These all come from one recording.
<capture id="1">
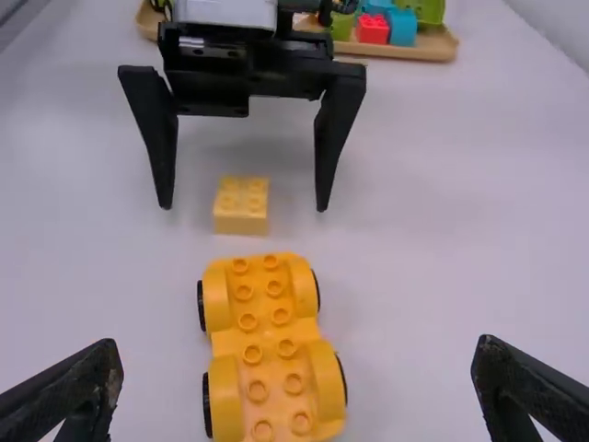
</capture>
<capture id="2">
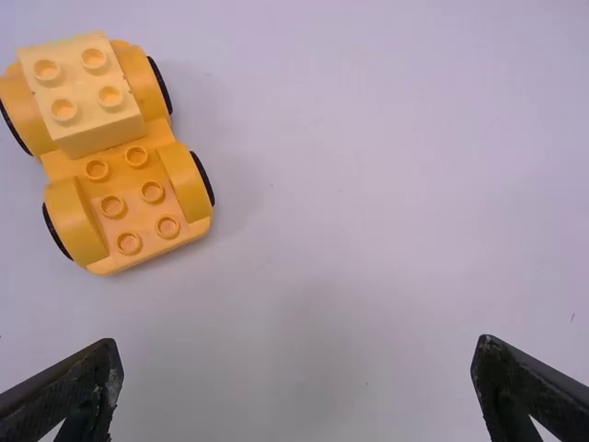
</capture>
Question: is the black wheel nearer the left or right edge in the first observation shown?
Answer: left

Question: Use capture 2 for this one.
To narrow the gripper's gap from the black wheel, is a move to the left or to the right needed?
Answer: left

